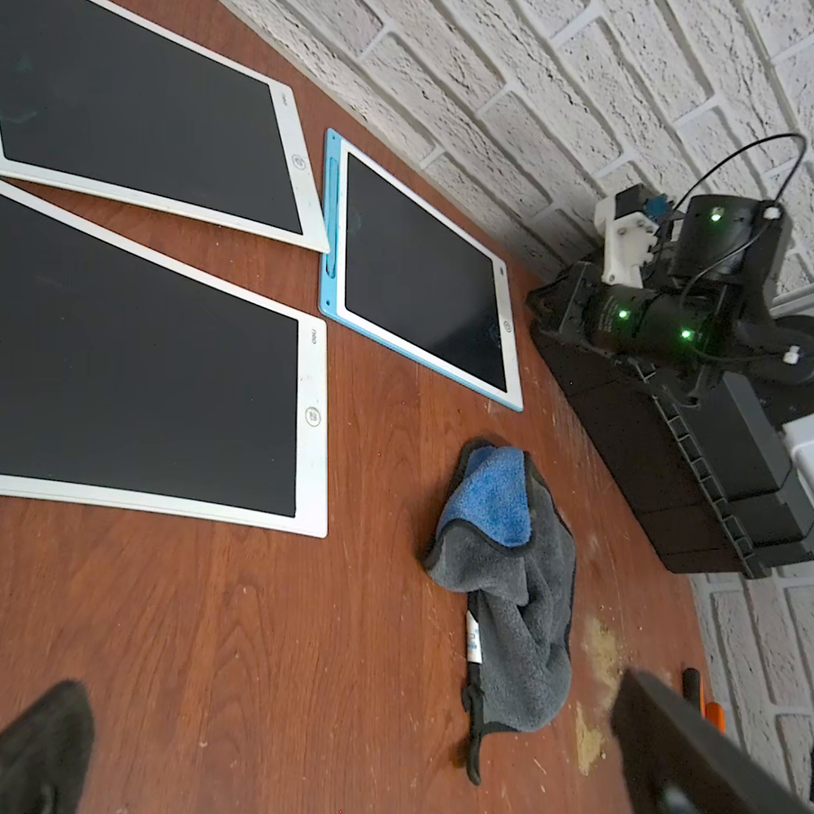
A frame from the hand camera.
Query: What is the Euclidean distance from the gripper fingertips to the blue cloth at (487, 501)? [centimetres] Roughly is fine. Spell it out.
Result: Thirty-seven centimetres
